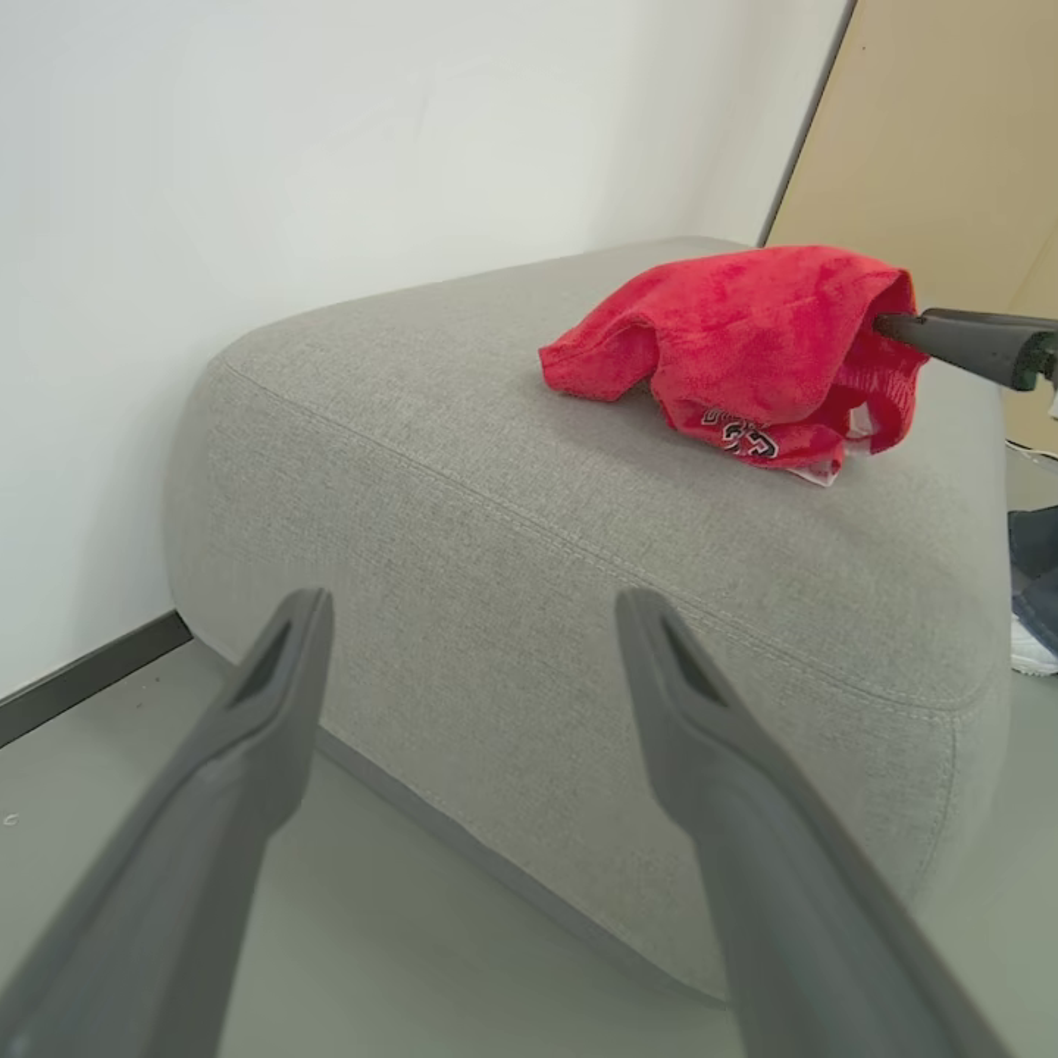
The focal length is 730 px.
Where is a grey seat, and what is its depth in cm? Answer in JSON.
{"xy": [578, 559], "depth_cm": 37.3}
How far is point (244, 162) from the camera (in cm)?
51.6
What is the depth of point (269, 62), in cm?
49.5
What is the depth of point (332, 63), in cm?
53.8
